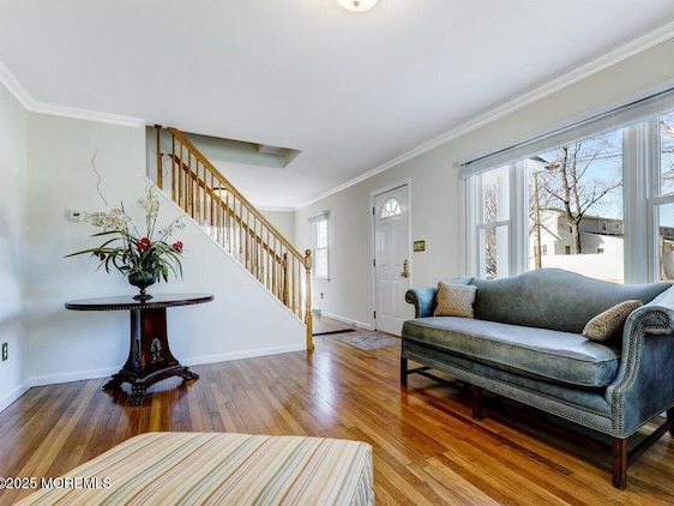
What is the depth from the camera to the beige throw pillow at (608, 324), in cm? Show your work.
Edge pixels: (631, 299), (601, 343)
Physical span parallel to the image plane ≈ 28.2 cm
Apparent span = √((631 - 601)² + (343 - 299)²) = 53 px
Focal length ≈ 350 px
Depth = focal length · physical span / apparent span = 350 · 28.2 / 53 = 186.2 cm
